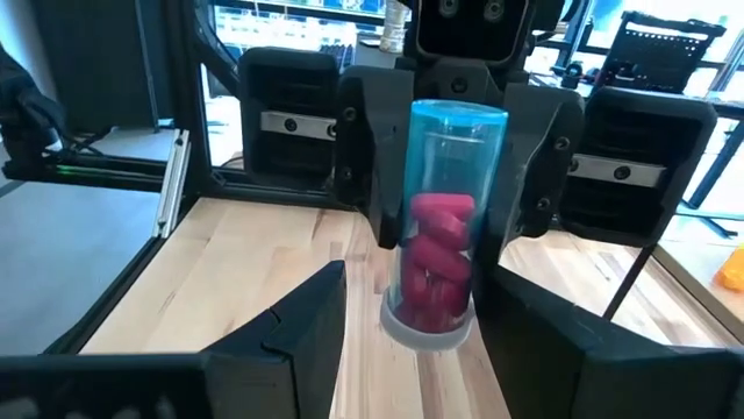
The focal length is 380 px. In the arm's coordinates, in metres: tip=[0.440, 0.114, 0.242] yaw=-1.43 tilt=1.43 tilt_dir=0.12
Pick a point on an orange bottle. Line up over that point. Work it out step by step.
Orange bottle: pixel (724, 275)
Going straight down, the gripper lands at: (415, 273)
Gap right in the image: about 0.279 m
Gap up in the image: about 0.151 m
Image right, in the arm's axes = (cos(yaw), sin(yaw)) = (cos(-1.43), sin(-1.43)) = (0.140, -0.990)
Image up, in the arm's axes = (-sin(yaw), cos(yaw)) = (0.990, 0.140)
Move = gap right * image right + gap up * image up = 0.279 * (0.140, -0.990) + 0.151 * (0.990, 0.140) = (0.189, -0.255) m
Goal = tip + move = (0.440, 0.114) + (0.189, -0.255) = (0.629, -0.141) m
Length of the move = sqrt(0.189^2 + (-0.255)^2) = 0.317 m
Lined up already (within 0.02 m)? 0.317 >= 0.02, so no
